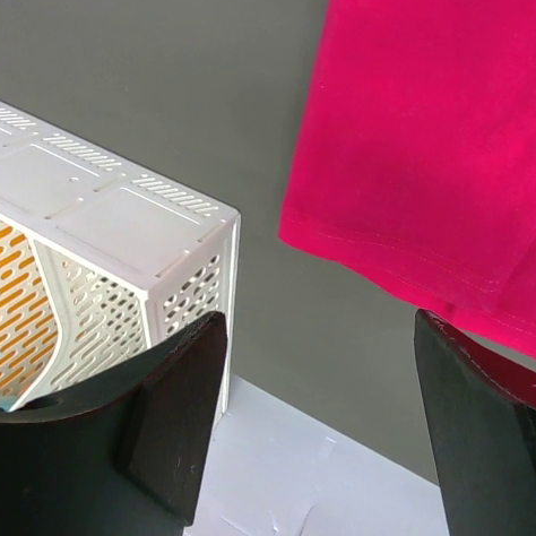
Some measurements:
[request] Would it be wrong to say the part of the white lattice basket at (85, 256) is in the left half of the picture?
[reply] No
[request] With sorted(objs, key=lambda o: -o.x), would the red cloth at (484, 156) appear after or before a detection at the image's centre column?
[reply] Before
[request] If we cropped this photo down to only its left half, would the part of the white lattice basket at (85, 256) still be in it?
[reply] Yes
